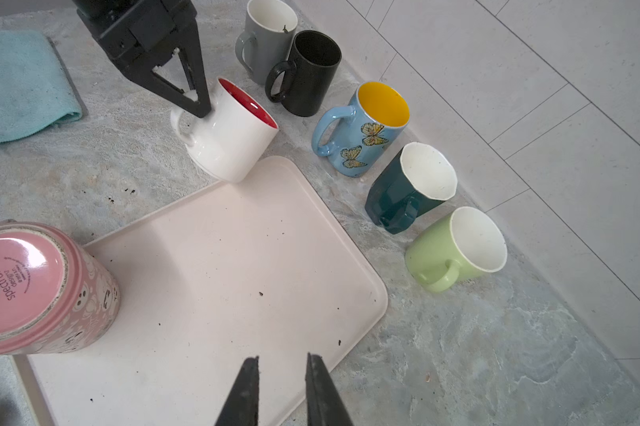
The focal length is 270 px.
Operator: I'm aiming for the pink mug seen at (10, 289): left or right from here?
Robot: left
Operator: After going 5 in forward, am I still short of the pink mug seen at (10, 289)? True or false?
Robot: False
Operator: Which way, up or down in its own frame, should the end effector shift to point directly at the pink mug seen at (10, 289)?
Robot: Down
